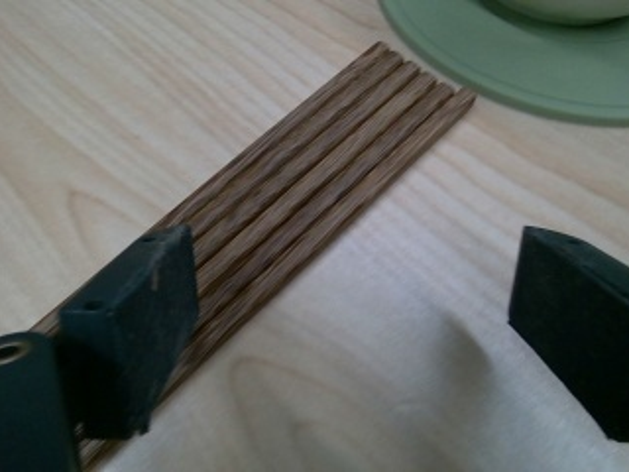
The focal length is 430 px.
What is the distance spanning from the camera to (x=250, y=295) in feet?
0.381

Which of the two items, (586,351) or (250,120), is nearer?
(586,351)

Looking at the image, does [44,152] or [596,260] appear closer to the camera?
[596,260]

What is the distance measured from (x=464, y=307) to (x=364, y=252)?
32 mm

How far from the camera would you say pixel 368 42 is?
6.67 inches

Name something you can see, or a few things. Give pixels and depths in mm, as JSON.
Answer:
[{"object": "green mat", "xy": [533, 89], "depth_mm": 153}]

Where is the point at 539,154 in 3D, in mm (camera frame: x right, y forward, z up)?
(76, 143, 28)

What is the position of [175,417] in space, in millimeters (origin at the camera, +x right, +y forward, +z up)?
(-33, 103, -44)

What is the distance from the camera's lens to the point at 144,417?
6.9 centimetres

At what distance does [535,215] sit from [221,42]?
0.433ft

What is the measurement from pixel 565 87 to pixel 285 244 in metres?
0.118

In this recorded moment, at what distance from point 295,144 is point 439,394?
0.084 meters

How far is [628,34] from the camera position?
16.7 cm

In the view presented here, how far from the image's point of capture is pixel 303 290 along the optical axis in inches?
4.68

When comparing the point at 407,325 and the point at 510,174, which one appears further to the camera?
the point at 510,174

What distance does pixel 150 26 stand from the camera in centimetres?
17.3

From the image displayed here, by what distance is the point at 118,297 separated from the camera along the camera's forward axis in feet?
0.211

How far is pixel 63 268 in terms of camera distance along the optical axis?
121 mm
